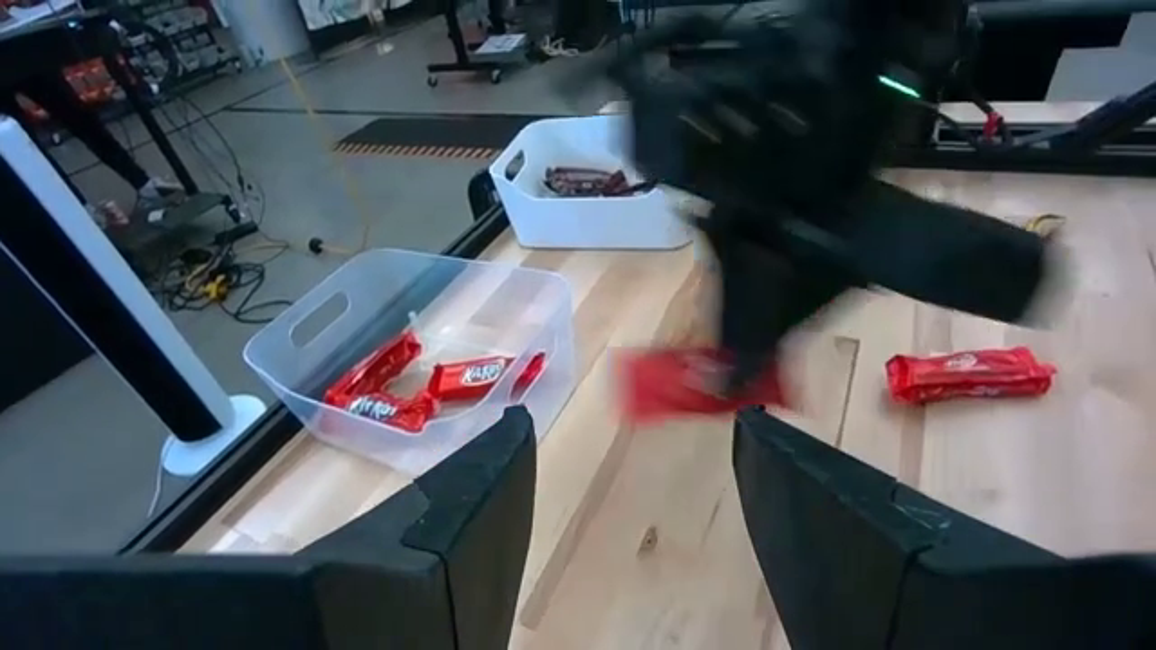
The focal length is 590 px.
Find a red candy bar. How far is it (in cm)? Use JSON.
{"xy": [985, 372], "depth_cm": 35.5}
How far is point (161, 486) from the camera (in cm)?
162.0
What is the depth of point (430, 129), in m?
3.62
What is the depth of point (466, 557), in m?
0.07
